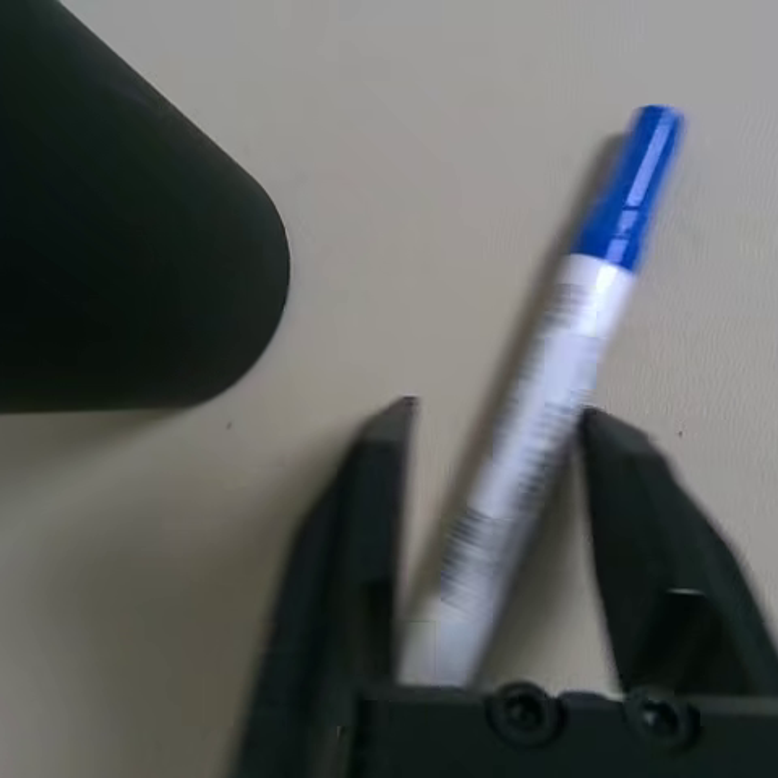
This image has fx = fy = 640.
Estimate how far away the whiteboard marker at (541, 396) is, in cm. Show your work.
Actual size ~ 1.4 cm
Edge pixels: (513, 385), (579, 412)
Size in the image = sqrt((579 - 513)**2 + (412 - 385)**2) = 71 px
Depth = focal length * actual size / size in the image = 640 * 1.4 / 71 = 12.6 cm
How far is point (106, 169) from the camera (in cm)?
8.8
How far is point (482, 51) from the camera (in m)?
0.14
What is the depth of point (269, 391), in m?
0.15
